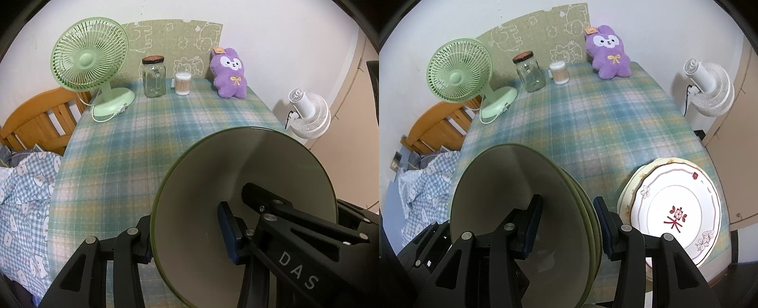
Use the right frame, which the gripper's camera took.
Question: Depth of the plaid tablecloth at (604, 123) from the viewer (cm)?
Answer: Roughly 32.9 cm.

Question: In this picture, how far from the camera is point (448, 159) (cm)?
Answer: The depth is 70.5 cm.

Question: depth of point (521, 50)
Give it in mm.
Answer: About 423 mm.

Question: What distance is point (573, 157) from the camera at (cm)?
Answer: It's 30.3 cm away.

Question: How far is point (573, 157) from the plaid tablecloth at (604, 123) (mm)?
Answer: It comes to 114 mm.

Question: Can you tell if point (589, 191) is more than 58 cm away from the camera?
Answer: No.

